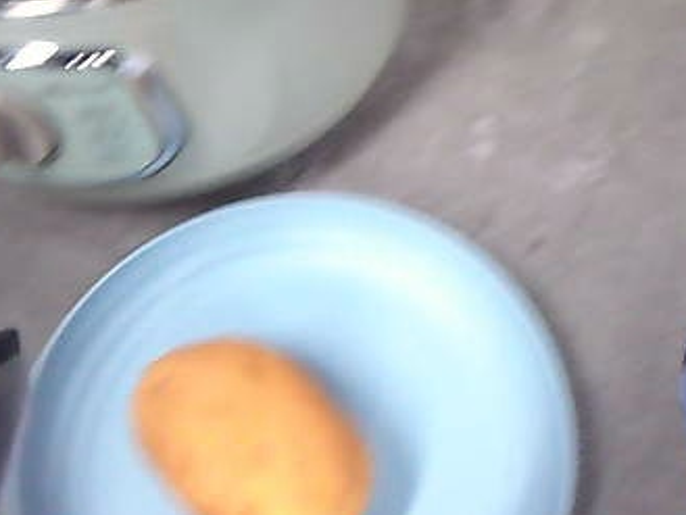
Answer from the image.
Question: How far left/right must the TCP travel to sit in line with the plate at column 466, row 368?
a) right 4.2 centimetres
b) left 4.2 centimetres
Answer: a)

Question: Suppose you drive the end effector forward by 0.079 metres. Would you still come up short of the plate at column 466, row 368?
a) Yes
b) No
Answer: a)

